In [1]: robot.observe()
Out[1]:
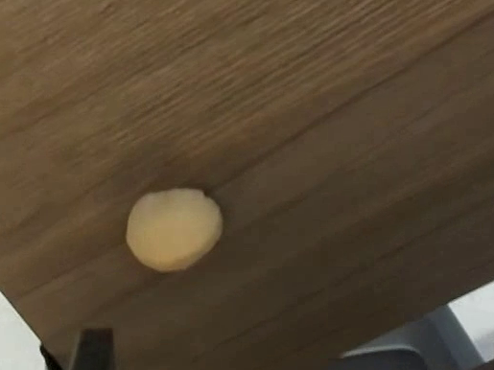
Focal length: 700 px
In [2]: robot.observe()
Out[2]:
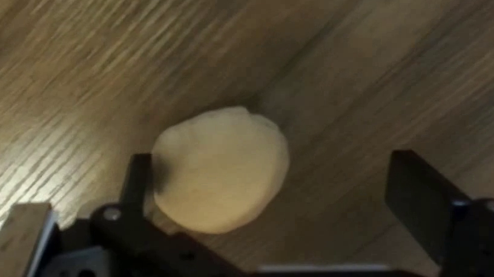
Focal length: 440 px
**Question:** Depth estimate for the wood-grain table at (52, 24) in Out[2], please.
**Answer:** It's about 15.4cm away.

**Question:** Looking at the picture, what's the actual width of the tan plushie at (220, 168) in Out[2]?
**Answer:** About 5.2cm.

